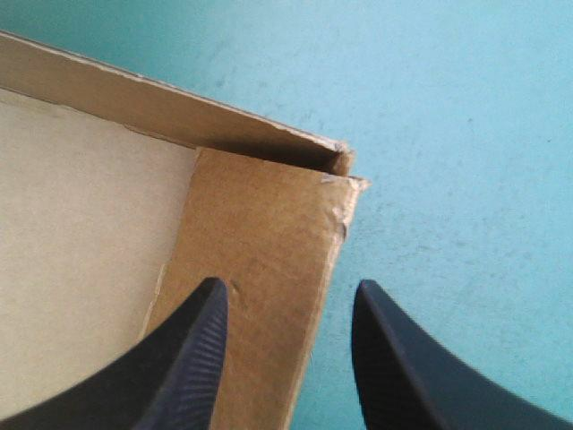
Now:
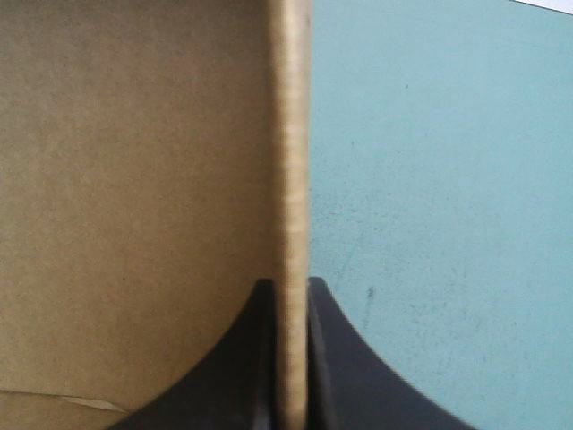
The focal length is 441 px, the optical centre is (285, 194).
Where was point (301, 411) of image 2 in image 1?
moved
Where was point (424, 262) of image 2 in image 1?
[560, 335]
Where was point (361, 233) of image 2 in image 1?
[462, 284]
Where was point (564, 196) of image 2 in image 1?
out of view
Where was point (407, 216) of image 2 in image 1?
[542, 257]
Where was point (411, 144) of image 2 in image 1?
[564, 128]
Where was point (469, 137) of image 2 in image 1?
out of view
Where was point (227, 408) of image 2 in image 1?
on the gripper
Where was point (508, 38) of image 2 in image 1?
out of view
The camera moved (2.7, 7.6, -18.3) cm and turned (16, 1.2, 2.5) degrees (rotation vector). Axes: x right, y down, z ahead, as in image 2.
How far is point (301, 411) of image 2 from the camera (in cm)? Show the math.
In image 1: it moved, so can't triangulate
Depth by eye ~ 9.1 cm
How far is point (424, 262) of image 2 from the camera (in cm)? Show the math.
In image 1: (560, 335)
Lens distortion: small
With the camera's turn undone = (560, 335) rotated by (-16, -1.2, -2.5) degrees = (594, 471)
Parallax in y = 471 - 262 = 209 px
Pixels from centre = 471 - 194 = 277 px
Depth = (focal length * move down - pixels from centre * move ahead) / parallax = (441 * 7.6 - 277 * (-18.3)) / 209 = (3351.6 - (-5069.1)) / 209 = 8420.7 / 209 = 40.3 cm
